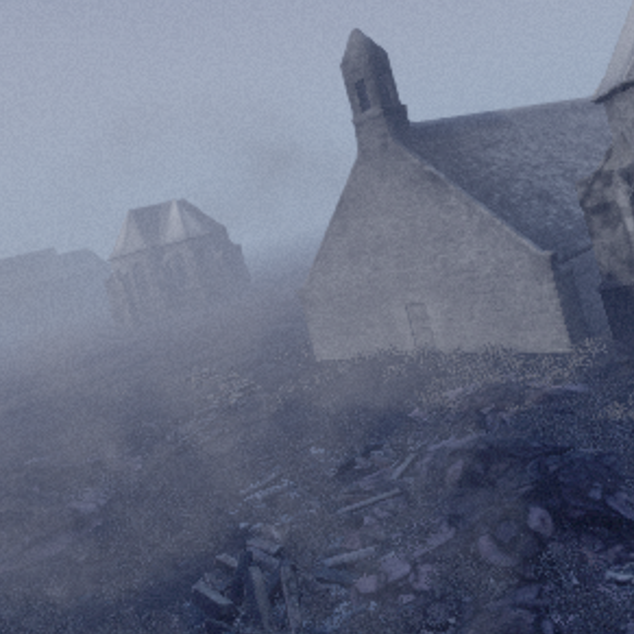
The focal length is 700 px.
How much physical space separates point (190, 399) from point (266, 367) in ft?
13.1

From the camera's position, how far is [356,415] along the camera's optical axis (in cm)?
2209

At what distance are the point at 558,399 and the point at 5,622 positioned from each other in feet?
41.1

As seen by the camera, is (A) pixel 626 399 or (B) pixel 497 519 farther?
(A) pixel 626 399

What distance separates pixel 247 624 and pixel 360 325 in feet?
63.0

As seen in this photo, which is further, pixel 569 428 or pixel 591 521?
pixel 569 428

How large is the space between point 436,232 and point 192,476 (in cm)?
1149

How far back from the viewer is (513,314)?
23867mm

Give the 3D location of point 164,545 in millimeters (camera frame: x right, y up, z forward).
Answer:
(-3197, -4794, 17271)

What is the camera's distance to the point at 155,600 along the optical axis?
15.2 m

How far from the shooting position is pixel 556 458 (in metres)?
13.7

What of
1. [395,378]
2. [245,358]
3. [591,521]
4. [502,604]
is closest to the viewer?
[502,604]

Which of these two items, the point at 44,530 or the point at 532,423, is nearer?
the point at 532,423

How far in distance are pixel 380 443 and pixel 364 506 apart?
3.66m

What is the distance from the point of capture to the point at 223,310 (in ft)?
228

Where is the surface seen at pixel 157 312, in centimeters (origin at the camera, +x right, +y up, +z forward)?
(-1635, 119, 7797)

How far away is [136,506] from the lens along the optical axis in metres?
20.5

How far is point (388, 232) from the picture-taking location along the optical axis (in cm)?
2769

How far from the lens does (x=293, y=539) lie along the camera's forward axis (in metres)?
14.9

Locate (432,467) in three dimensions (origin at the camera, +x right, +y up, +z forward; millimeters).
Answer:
(2599, -3130, 15891)

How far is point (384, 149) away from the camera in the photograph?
2646 centimetres

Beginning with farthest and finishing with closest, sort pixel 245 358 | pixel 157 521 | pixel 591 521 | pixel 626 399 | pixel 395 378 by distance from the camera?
1. pixel 245 358
2. pixel 395 378
3. pixel 157 521
4. pixel 626 399
5. pixel 591 521

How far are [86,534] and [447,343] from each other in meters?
13.5
